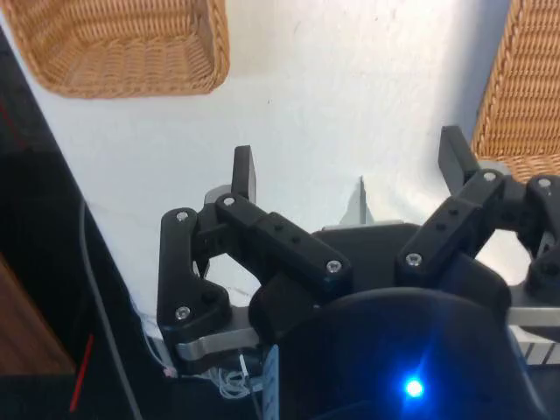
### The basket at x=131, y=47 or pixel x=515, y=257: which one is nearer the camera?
The basket at x=131, y=47 is in front.

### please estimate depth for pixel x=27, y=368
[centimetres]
118.2 cm from the camera.

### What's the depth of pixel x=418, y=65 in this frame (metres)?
That's 0.583 m.

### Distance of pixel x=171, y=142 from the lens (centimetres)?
Somewhere near 66.4 cm.

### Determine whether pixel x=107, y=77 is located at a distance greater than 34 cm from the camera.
Yep.

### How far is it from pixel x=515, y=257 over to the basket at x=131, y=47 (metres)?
It comes to 0.614 m.

